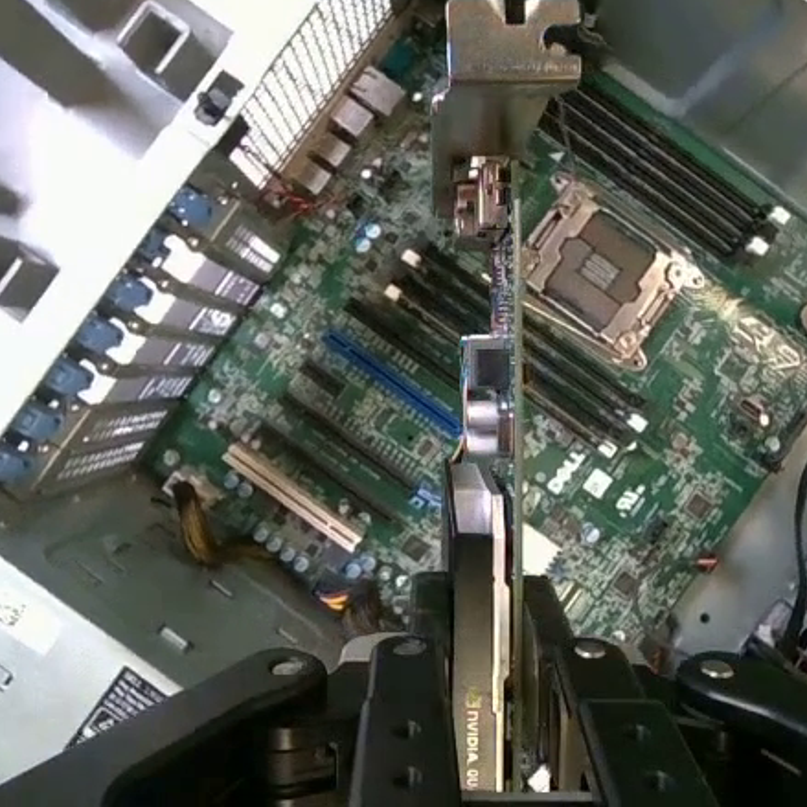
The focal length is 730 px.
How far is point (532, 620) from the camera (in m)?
0.14
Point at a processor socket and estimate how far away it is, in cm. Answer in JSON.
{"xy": [596, 265], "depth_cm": 39.6}
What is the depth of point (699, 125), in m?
0.39
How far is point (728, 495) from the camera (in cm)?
39.8
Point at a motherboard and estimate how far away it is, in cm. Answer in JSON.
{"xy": [697, 318], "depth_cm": 39.7}
